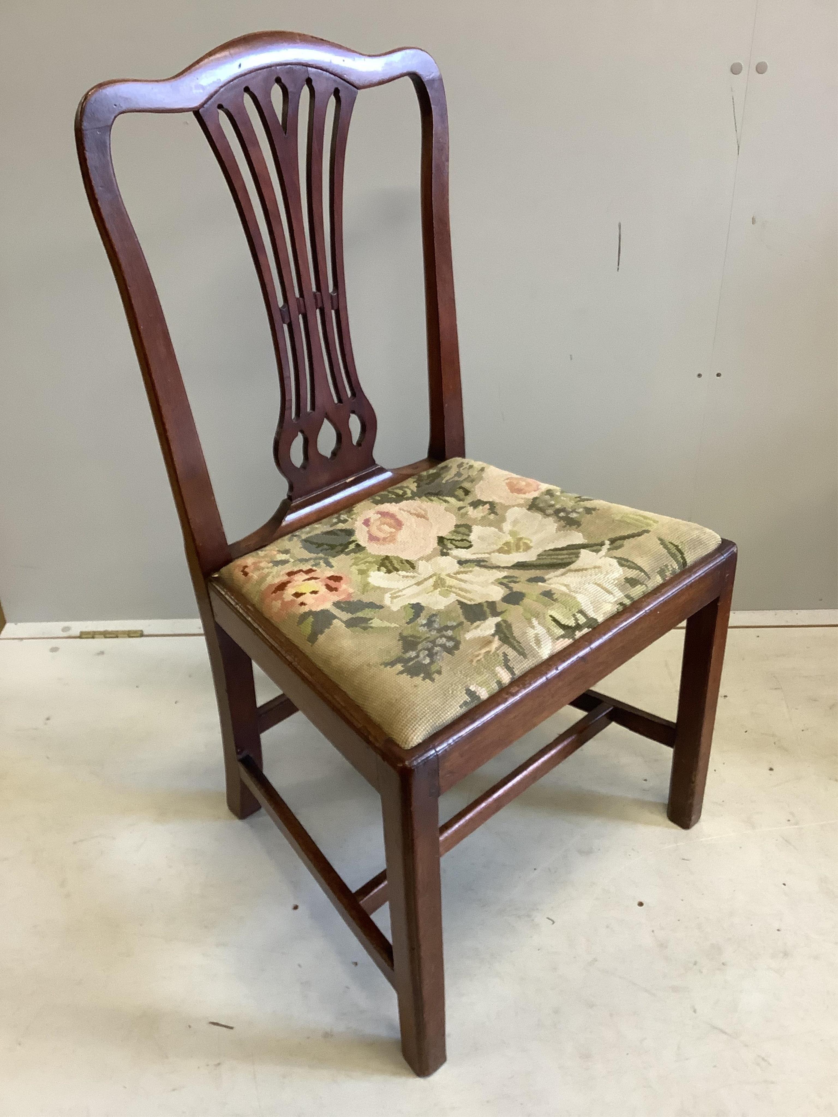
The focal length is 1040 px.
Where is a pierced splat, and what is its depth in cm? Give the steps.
Pixel: (299, 257)
Endpoints: (269, 69), (330, 485)
Apparent size = √((330 - 269)² + (485 - 69)²) = 420 px
Real size ≈ 47.8 cm
Depth = focal length · real size / apparent size = 1040 · 47.8 / 420 = 118.4 cm
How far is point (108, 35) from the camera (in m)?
1.306
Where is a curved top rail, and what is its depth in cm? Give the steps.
Pixel: (240, 65)
Endpoints: (83, 98), (425, 51)
Apparent size = √((425 - 83)² + (98 - 51)²) = 345 px
Real size ≈ 34.8 cm
Depth = focal length · real size / apparent size = 1040 · 34.8 / 345 = 104.9 cm
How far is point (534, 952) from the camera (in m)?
1.202
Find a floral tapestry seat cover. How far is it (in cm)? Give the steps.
Pixel: (455, 585)
Endpoints: (271, 619), (716, 535)
Apparent size = √((716 - 271)² + (619 - 535)²) = 453 px
Real size ≈ 47.6 cm
Depth = focal length · real size / apparent size = 1040 · 47.6 / 453 = 109.3 cm
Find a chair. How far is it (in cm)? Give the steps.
Pixel: (389, 549)
Endpoints: (217, 56), (444, 1057)
Apparent size = √((444 - 217)² + (1057 - 56)²) = 1026 px
Real size ≈ 109.6 cm
Depth = focal length · real size / apparent size = 1040 · 109.6 / 1026 = 111.1 cm
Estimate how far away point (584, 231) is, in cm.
142.8
